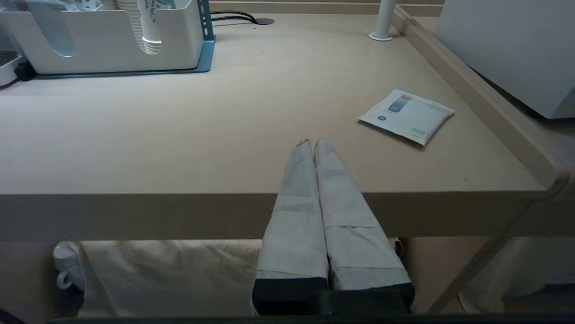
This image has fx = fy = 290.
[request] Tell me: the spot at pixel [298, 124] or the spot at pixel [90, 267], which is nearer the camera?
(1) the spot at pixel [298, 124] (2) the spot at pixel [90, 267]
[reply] 1
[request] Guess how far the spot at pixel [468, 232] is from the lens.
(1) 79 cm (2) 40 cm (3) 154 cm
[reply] 2
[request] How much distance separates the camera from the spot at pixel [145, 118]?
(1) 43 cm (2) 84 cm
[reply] 1
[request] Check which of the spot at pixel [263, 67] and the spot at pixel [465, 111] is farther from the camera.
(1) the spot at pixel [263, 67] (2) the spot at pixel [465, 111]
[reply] 1
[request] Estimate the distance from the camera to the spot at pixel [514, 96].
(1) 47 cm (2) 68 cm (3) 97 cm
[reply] 1
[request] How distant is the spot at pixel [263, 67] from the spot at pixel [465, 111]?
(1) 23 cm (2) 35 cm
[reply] 2
